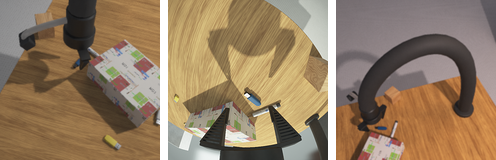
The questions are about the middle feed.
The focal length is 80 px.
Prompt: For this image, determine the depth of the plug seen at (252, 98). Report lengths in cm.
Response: 16 centimetres

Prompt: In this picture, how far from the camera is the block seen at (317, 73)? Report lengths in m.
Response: 0.10 metres

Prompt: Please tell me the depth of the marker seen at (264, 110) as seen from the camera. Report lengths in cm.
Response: 19 centimetres

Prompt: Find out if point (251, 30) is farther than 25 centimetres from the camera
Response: No

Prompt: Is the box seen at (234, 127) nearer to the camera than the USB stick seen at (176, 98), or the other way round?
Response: The box

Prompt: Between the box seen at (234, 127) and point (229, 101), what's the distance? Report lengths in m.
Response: 0.06 metres

